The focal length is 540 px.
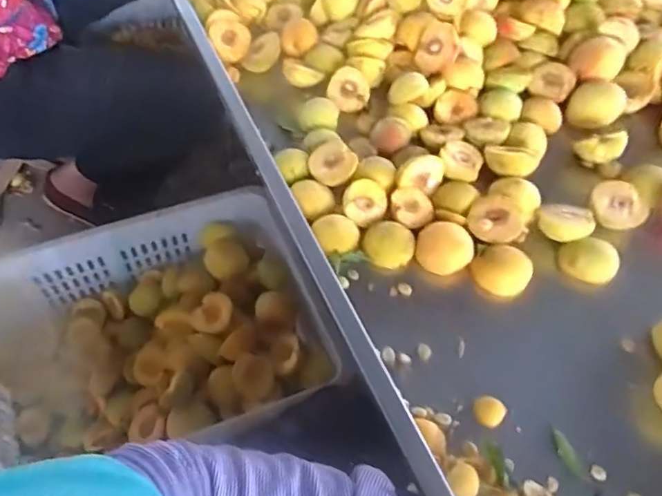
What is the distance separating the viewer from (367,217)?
670 mm

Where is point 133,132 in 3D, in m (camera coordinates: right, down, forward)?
(-0.380, -0.222, 1.001)

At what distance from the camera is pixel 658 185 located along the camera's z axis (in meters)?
0.734

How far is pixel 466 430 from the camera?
54.9 cm

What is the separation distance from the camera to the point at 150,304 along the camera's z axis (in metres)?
0.881

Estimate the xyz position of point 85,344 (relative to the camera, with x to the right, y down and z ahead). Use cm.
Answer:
(-40.8, 16.0, 84.3)

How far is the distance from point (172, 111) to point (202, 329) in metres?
0.453

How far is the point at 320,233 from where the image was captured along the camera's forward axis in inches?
25.52

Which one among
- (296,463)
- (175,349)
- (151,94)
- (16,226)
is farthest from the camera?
(16,226)

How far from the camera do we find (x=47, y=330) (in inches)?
34.95

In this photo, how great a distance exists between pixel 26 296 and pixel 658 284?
893 millimetres

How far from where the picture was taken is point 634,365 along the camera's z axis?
2.030 feet

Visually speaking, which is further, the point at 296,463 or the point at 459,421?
the point at 459,421

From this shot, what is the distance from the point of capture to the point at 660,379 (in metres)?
0.588

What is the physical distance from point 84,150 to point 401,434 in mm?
831

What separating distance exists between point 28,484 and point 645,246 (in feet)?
2.363

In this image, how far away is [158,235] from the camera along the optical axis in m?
0.861

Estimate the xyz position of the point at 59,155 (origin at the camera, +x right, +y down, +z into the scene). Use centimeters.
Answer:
(-52.8, -18.1, 99.4)

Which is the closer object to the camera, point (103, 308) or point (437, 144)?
point (437, 144)

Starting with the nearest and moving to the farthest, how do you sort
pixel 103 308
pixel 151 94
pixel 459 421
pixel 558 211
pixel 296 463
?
pixel 296 463
pixel 459 421
pixel 558 211
pixel 103 308
pixel 151 94

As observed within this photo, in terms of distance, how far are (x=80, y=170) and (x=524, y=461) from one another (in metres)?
0.909

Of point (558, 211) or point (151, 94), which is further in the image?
point (151, 94)

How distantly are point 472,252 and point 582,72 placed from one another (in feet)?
1.207
